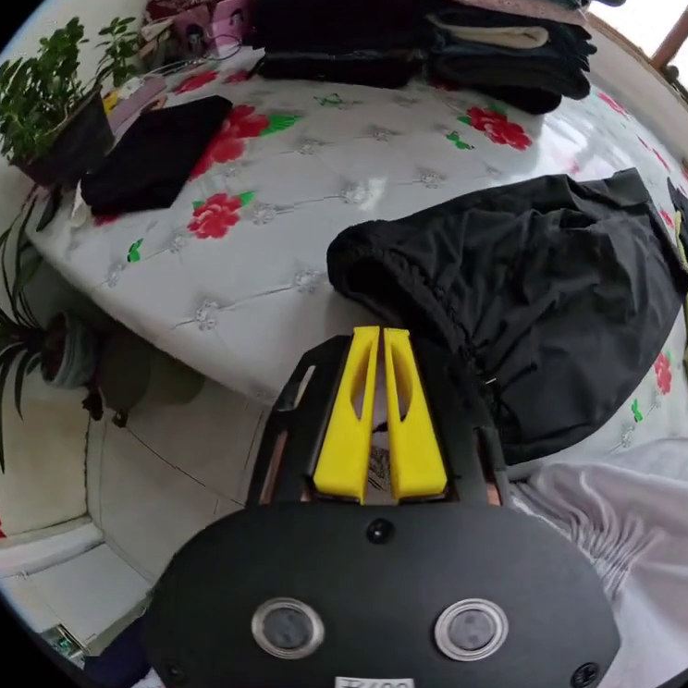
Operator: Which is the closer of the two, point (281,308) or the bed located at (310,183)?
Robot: Point (281,308).
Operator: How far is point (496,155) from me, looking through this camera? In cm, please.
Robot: ~31.6 cm.
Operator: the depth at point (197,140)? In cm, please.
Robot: ~32.1 cm.
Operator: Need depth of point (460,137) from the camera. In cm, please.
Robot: ~32.5 cm.
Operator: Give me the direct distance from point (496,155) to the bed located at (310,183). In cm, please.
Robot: ~31.8 cm.
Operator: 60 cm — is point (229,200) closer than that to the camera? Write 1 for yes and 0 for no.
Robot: 1
